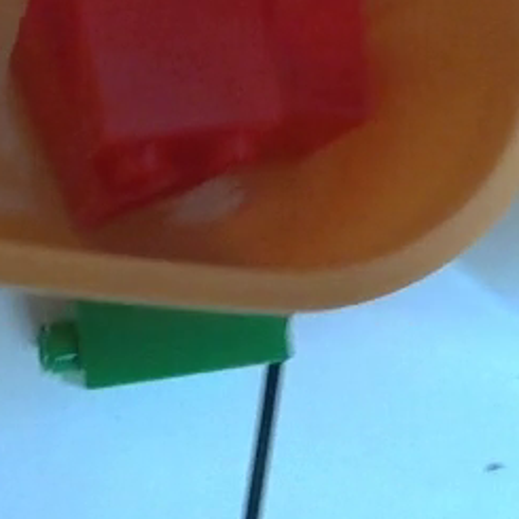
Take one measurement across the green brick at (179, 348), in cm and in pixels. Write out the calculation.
Real span ≈ 5.0 cm
Edges: (35, 342), (289, 353)
Apparent span = sqrt((289 - 35)^2 + (353 - 342)^2) = 254 px
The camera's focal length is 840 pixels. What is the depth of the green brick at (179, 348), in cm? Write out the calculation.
Distance from the camera = focal length * real span / apparent span = 840 * 5.0 / 254 = 16.5 cm
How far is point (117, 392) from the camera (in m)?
0.175
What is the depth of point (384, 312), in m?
0.193
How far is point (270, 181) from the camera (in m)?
0.183
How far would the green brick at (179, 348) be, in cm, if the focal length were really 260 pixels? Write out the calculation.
Distance from the camera = focal length * real span / apparent span = 260 * 5.0 / 254 = 5.1 cm
